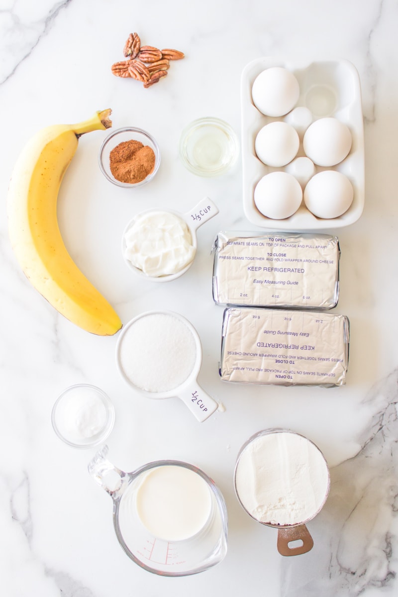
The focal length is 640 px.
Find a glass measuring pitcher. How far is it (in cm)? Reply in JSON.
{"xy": [166, 514], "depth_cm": 53.4}
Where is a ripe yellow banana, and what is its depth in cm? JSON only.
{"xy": [47, 232], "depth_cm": 56.6}
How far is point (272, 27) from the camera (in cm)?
58.6
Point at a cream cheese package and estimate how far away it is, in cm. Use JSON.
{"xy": [276, 269], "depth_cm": 55.6}
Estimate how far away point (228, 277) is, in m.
0.558
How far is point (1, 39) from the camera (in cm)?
59.8
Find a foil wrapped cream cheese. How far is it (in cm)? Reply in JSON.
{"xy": [284, 347], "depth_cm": 55.5}
